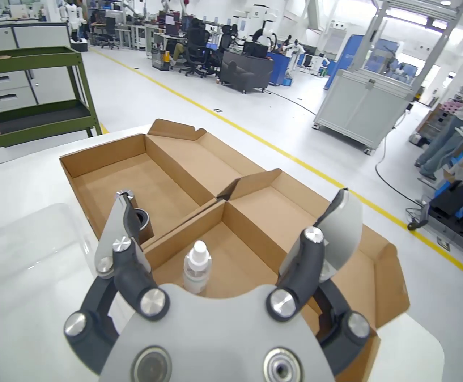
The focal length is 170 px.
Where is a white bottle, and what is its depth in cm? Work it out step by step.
Location: (198, 262)
Endpoints: (184, 266), (211, 268)
Size in pixels = sqrt((211 - 184)**2 + (268 - 266)**2) = 27 px
Physical size ~ 3.7 cm
Depth = focal length * physical size / size in pixels = 170 * 3.7 / 27 = 23.3 cm
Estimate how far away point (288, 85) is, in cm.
430.5
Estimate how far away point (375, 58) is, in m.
1.699
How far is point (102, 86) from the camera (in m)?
2.460
